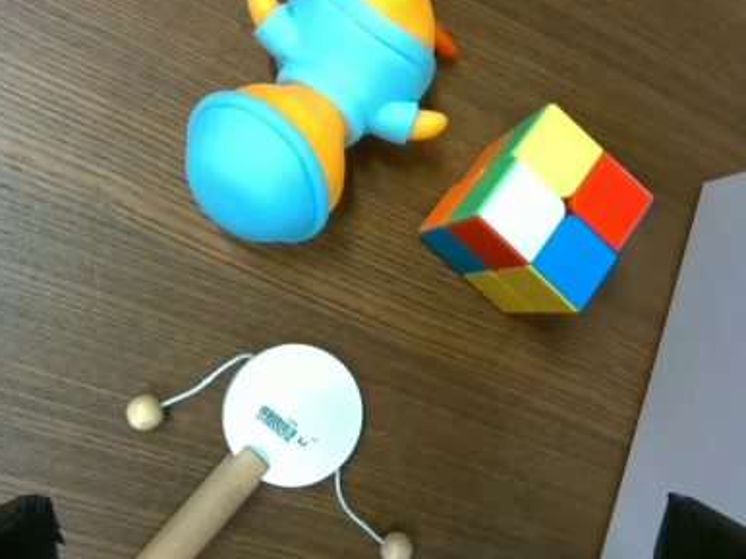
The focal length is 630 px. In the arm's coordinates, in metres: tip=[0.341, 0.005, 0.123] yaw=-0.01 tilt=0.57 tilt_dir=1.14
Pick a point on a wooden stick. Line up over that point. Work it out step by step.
Wooden stick: at (232, 480)
Where the gripper would land: (263, 423)
Error right in the image ≈ -0.010 m
Error up in the image ≈ -0.018 m
Image right, in the arm's axes = (cos(yaw), sin(yaw)) = (cos(-0.01), sin(-0.01)) = (1.000, -0.010)
Image up, in the arm's axes = (-sin(yaw), cos(yaw)) = (0.010, 1.000)
Move = error right · image right + error up · image up = -0.010 · (1.000, -0.010) + (-0.018) · (0.010, 1.000) = (-0.010, -0.018) m
Target = tip + move = (0.341, 0.005) + (-0.010, -0.018) = (0.331, -0.013) m
Length of the move = √((-0.010)² + (-0.018)²) = 0.021 m
Already lined up (within 0.02 m)? 0.021 ≥ 0.02, so no
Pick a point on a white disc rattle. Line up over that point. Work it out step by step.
White disc rattle: at (292, 407)
Where the gripper would land: (263, 423)
Error right in the image ≈ 0.011 m
Error up in the image ≈ 0.005 m
Image right, in the arm's axes = (cos(yaw), sin(yaw)) = (cos(-0.01), sin(-0.01)) = (1.000, -0.010)
Image up, in the arm's axes = (-sin(yaw), cos(yaw)) = (0.010, 1.000)
Move = error right · image right + error up · image up = 0.011 · (1.000, -0.010) + 0.005 · (0.010, 1.000) = (0.011, 0.005) m
Target = tip + move = (0.341, 0.005) + (0.011, 0.005) = (0.352, 0.010) m
Length of the move = √(0.011² + 0.005²) = 0.012 m
Already lined up (within 0.02 m)? 0.012 < 0.02, so yes
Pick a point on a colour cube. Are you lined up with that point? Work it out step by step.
Colour cube: at (528, 227)
Where the gripper would land: (263, 423)
Error right in the image ≈ 0.079 m
Error up in the image ≈ 0.066 m
Image right, in the arm's axes = (cos(yaw), sin(yaw)) = (cos(-0.01), sin(-0.01)) = (1.000, -0.010)
Image up, in the arm's axes = (-sin(yaw), cos(yaw)) = (0.010, 1.000)
Move = error right · image right + error up · image up = 0.079 · (1.000, -0.010) + 0.066 · (0.010, 1.000) = (0.080, 0.065) m
Target = tip + move = (0.341, 0.005) + (0.080, 0.065) = (0.421, 0.070) m
Length of the move = √(0.080² + 0.065²) = 0.103 m
Lined up (within 0.02 m)? 0.103 ≥ 0.02, so no
